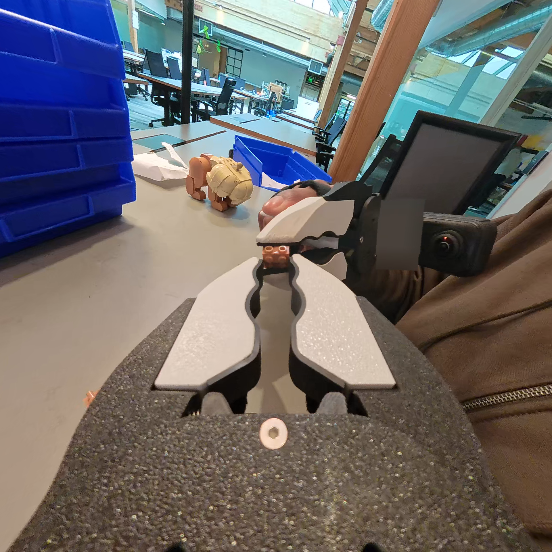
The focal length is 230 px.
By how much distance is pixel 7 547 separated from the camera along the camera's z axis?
4.06 inches

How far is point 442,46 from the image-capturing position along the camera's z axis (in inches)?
158.05

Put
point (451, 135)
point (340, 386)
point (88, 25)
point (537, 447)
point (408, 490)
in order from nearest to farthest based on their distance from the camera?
point (408, 490), point (340, 386), point (537, 447), point (88, 25), point (451, 135)

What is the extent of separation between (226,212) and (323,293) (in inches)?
14.13

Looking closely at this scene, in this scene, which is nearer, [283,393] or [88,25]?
[283,393]

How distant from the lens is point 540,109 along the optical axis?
368.9 cm

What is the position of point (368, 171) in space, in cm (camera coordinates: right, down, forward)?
(61.0, -68.7, 152.3)

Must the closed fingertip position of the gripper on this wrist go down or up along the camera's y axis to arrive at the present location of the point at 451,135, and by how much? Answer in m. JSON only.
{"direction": "up", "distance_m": 0.368}

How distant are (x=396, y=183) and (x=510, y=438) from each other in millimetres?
747

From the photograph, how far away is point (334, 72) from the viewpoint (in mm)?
4585

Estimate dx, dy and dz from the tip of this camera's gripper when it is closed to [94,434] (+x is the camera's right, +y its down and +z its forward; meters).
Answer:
(-0.041, 0.046, -0.091)

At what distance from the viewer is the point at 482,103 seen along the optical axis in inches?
123.46

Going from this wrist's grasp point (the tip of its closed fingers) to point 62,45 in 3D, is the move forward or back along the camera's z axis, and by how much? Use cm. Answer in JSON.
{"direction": "forward", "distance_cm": 3.5}

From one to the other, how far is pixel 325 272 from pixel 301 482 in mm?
80

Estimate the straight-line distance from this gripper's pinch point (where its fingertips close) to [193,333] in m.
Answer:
0.077

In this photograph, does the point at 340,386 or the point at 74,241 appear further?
the point at 74,241

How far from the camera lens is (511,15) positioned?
116.84 inches

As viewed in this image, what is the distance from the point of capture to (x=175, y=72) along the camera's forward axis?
419.6 centimetres

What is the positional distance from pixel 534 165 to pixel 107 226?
2.684 metres

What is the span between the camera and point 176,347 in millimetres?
74

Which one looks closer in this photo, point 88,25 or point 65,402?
point 65,402

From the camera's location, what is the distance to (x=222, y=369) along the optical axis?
6.7 cm

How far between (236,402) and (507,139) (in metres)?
0.837

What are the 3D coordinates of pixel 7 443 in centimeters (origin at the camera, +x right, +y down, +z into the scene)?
(-14.8, 9.2, 12.7)

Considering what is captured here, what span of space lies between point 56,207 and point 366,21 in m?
7.408

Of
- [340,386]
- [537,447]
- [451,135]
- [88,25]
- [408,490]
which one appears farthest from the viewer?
[451,135]

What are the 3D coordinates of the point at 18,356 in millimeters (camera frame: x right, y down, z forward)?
(-178, 56, 160)
